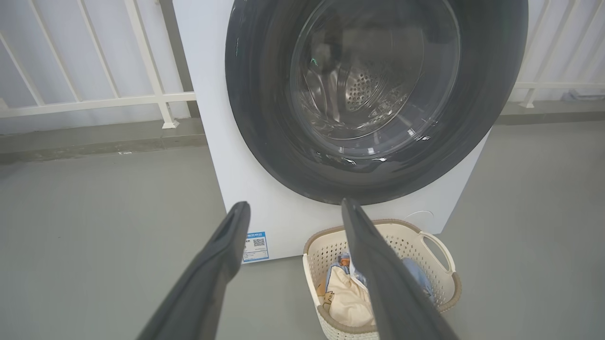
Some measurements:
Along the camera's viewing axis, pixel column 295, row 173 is 17 inches out.
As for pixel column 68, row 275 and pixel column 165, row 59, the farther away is pixel column 165, row 59.
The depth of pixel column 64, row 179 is 35 inches.
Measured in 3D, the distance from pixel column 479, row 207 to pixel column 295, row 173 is 28 inches.
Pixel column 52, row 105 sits 38 inches from the camera.
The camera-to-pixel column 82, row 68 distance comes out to 36 inches.
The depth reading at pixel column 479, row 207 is 30 inches.
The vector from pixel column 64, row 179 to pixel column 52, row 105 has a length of 14 inches.
